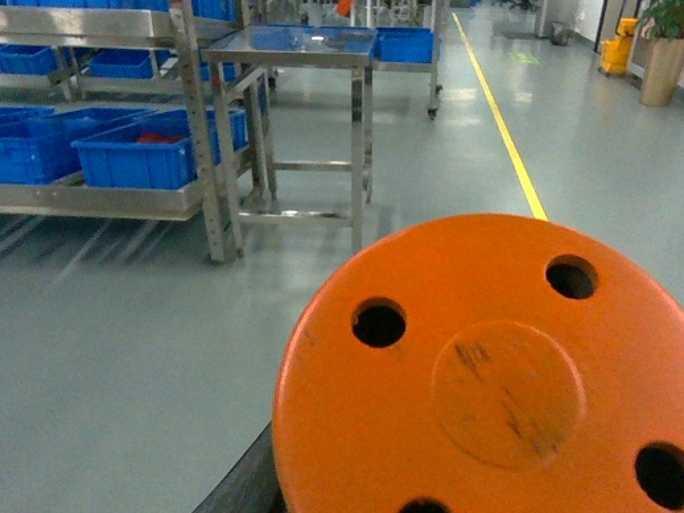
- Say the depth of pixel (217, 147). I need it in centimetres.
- Somewhere near 216.2 centimetres.
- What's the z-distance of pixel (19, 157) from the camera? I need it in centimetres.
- Roughly 189.0 centimetres.
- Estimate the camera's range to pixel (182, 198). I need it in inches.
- It's about 72.0 inches away.
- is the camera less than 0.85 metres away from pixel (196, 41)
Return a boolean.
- False
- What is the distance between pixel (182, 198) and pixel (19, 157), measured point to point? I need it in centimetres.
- Just about 58.3 centimetres.
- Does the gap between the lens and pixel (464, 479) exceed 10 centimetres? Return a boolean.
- False
